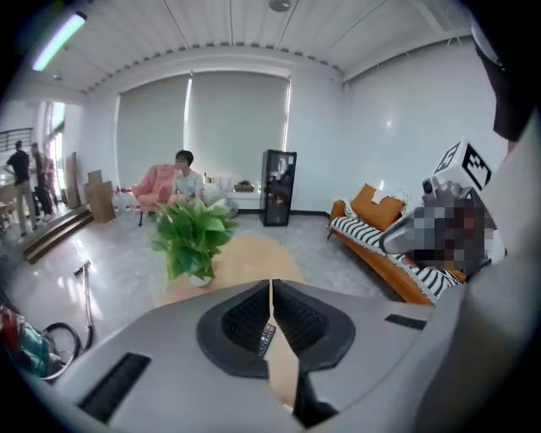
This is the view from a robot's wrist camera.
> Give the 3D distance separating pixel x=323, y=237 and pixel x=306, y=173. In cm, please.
120 centimeters
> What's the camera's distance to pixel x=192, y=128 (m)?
1.71 meters
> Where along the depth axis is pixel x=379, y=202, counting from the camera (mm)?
1088 millimeters
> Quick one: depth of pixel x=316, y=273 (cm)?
110 centimeters
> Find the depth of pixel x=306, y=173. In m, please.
2.23 meters
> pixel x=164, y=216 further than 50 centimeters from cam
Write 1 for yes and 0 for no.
0
